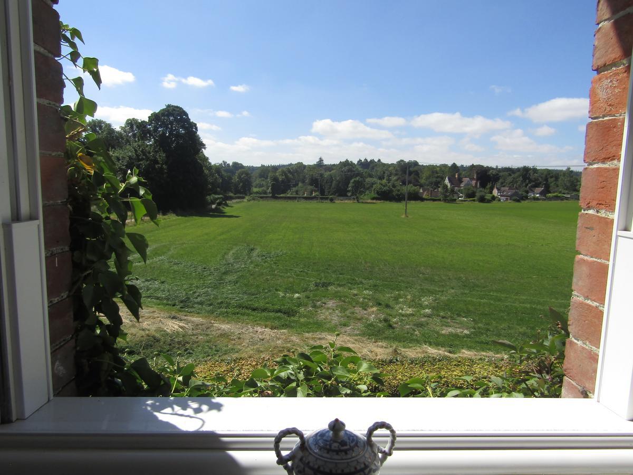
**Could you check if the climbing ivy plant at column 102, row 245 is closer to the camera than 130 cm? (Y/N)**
Y

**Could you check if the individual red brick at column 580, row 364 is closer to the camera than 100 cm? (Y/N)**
Y

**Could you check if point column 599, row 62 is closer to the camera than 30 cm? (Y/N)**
N

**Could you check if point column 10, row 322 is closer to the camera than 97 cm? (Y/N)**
Y

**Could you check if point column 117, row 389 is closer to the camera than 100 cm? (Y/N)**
Y

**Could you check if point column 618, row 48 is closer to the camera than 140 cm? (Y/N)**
Y

